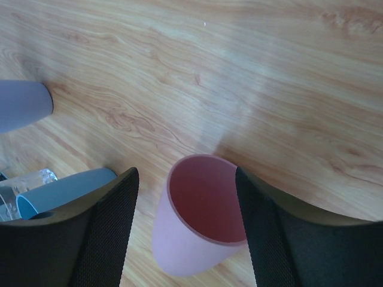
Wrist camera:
Input: Is the gripper going to be short of the blue cup at [65, 190] even after moving 3.5 centimeters in the direction it points?
Output: yep
Input: Measure how far the pink cup at [197, 239] is from the gripper's fingertips. Give it in cm.
Output: 4.0 centimeters
Input: How far do the fingertips need to slide left or right to match up with the blue cup at [65, 190]? Give it in cm.
Output: left 13.8 centimeters
